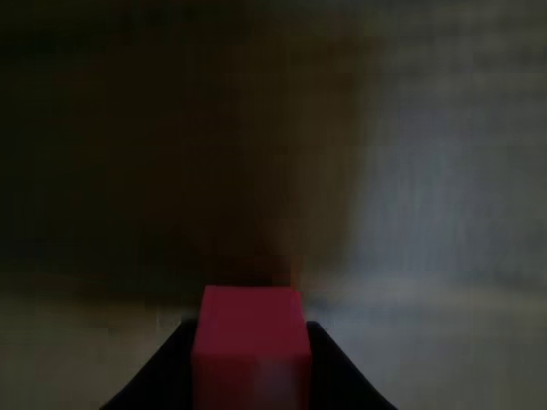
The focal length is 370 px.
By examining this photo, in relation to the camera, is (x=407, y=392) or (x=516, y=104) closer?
(x=516, y=104)

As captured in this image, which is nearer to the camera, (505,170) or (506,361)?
(505,170)

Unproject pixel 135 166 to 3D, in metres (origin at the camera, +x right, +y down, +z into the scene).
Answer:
(-0.036, -0.010, 0.094)

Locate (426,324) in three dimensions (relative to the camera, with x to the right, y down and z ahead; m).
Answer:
(0.050, 0.039, 0.124)

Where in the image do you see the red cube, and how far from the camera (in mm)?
[251,349], 78 mm

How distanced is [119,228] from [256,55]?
59 mm

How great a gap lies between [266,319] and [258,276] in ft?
0.08

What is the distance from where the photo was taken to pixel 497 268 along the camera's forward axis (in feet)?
0.39

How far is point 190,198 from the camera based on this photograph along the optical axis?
0.10 meters

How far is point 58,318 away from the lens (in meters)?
0.11

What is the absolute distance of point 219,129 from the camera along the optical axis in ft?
0.30

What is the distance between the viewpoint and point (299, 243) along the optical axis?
4.27 inches

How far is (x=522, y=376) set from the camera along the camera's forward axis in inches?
5.23

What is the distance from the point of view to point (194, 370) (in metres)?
0.08

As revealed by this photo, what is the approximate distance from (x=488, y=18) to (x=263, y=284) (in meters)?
0.09

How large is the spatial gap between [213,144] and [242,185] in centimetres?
1.3

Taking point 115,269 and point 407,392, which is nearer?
point 115,269

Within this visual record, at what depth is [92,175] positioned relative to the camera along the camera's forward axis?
0.308 feet
